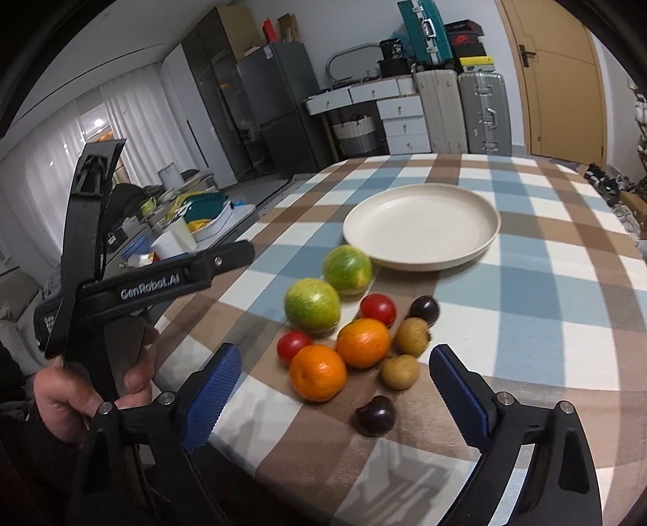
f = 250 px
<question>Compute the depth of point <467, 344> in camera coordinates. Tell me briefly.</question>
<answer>I'd estimate 0.162 meters.</answer>
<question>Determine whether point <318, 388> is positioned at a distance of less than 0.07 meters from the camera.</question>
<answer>No</answer>
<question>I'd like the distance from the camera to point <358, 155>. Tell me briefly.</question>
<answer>Somewhere near 1.889 meters.</answer>
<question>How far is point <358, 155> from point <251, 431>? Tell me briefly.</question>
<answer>Around 2.097 meters, point to point.</answer>
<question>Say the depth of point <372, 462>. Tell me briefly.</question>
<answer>Approximately 0.121 meters.</answer>
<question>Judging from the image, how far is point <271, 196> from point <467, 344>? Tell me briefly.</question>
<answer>Close to 2.122 meters.</answer>
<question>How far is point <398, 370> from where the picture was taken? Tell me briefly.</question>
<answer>0.144 meters from the camera.</answer>
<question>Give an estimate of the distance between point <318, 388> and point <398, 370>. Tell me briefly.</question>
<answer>approx 0.052 meters</answer>
